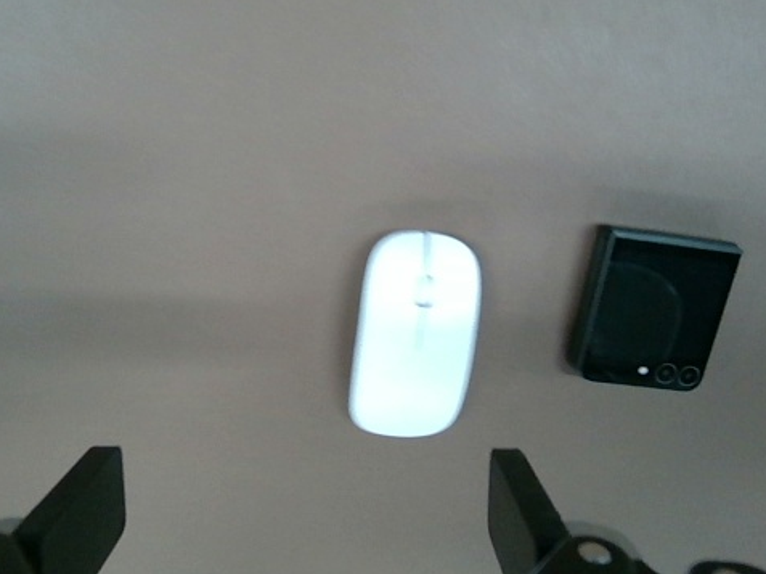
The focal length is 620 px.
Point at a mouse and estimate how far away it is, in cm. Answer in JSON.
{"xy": [416, 332], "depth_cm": 30.4}
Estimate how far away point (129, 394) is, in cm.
32.7
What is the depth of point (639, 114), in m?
0.31
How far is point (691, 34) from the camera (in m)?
0.30
